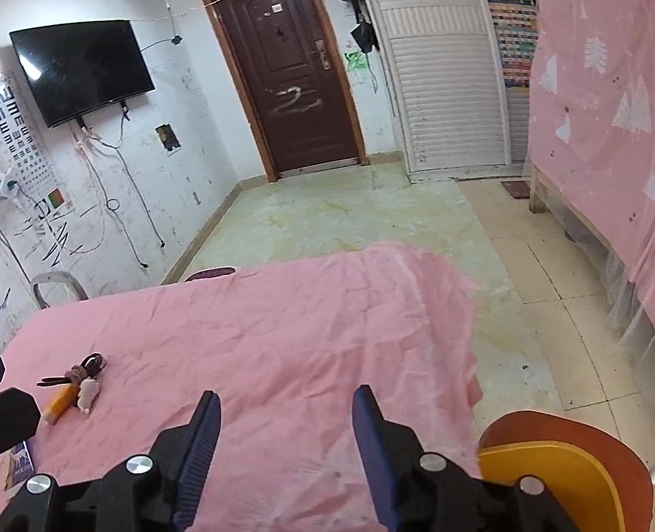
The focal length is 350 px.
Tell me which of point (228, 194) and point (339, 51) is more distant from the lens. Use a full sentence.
Comparing point (228, 194) with point (339, 51), the object at greater depth is point (228, 194).
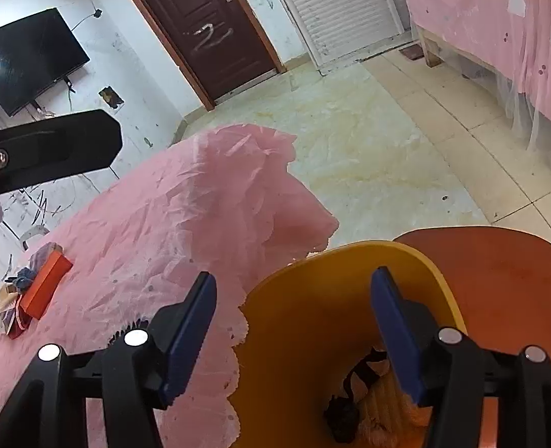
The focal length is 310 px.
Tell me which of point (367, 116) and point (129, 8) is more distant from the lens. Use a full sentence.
Comparing point (367, 116) with point (129, 8), the object at greater depth is point (129, 8).
